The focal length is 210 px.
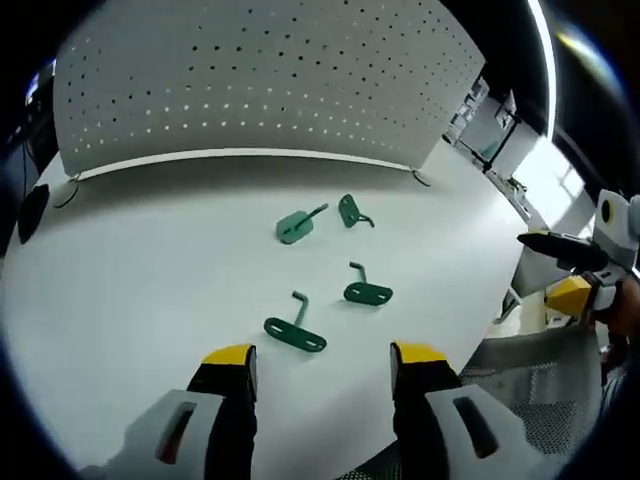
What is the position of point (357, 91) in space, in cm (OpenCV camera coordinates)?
(5.4, -23.2, 25.2)

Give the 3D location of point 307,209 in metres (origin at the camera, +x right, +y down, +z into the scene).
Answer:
(-0.016, -0.043, 0.241)

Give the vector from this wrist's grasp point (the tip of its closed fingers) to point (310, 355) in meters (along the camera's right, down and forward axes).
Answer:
(-0.006, 0.030, 0.018)

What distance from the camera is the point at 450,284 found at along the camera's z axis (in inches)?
9.77

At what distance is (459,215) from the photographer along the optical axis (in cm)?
41.5

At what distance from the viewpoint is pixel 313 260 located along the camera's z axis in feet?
0.653

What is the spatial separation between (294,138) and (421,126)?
0.881ft

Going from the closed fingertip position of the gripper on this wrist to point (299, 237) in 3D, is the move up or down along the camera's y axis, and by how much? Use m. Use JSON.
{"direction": "up", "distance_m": 0.059}

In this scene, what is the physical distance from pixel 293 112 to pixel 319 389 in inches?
12.36

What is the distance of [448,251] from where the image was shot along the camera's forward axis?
11.71 inches

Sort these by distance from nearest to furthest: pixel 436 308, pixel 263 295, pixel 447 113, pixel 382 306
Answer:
1. pixel 263 295
2. pixel 382 306
3. pixel 436 308
4. pixel 447 113

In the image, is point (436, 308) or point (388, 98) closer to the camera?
point (436, 308)

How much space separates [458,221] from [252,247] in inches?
16.51

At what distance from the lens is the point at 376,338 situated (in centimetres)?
16.8

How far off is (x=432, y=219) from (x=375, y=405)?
1.039 ft

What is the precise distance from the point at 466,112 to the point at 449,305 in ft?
15.817

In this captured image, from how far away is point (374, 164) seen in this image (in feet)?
1.305

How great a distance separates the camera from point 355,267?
21.0 cm

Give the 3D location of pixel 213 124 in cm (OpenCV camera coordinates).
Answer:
(-13.8, -15.6, 21.3)

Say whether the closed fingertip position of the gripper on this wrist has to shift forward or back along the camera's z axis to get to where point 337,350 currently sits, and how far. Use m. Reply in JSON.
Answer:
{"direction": "forward", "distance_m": 0.028}

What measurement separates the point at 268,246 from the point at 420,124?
384 mm

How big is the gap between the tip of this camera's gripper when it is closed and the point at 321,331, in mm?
38

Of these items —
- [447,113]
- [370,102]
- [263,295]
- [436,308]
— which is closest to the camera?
[263,295]

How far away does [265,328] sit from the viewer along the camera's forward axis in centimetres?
13.6

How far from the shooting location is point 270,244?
194 millimetres

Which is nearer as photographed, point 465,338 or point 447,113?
point 465,338

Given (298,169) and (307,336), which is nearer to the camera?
(307,336)
